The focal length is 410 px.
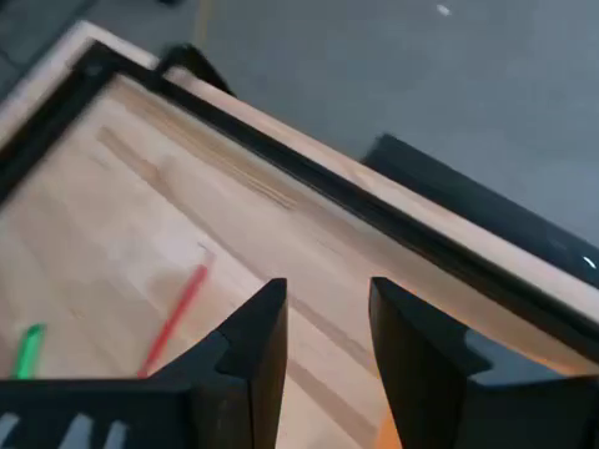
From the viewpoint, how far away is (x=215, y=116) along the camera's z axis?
1.498 feet

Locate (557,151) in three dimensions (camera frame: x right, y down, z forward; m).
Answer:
(0.766, -0.217, 1.204)

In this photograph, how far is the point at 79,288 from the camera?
1.453ft

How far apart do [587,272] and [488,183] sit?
67.4 cm

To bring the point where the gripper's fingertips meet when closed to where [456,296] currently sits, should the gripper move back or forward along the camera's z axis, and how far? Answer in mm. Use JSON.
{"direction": "forward", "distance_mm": 199}

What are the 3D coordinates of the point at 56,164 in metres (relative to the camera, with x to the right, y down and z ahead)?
(-0.334, -0.083, 0.547)

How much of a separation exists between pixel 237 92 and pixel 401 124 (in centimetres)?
73.7

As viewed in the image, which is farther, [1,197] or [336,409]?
[1,197]

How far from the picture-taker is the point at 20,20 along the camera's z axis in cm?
278.8

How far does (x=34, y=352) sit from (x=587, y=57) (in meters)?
1.624

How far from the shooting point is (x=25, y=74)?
2.428 metres

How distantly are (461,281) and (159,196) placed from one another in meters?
0.328

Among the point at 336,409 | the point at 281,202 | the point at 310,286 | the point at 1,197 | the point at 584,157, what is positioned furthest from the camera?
the point at 584,157

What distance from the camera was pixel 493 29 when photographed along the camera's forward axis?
1.450m

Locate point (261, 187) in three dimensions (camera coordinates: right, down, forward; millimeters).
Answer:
(-39, -38, 414)

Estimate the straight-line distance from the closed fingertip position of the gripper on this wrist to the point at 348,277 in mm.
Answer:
239

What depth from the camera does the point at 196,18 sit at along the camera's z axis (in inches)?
82.35

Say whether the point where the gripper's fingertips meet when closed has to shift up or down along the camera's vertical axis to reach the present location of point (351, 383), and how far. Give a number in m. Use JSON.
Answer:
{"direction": "down", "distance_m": 0.103}

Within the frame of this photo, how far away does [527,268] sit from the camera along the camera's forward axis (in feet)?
0.953

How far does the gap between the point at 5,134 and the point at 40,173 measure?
13.5 cm

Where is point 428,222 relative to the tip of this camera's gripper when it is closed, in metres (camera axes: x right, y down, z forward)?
(0.097, -0.020, 0.224)

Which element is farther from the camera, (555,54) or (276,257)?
(555,54)

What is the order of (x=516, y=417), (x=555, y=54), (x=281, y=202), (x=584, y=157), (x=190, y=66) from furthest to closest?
(x=555, y=54)
(x=584, y=157)
(x=190, y=66)
(x=281, y=202)
(x=516, y=417)

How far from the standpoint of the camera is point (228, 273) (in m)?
0.385

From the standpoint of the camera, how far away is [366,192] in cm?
35.0

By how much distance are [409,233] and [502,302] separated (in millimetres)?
84

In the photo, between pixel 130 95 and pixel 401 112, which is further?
pixel 401 112
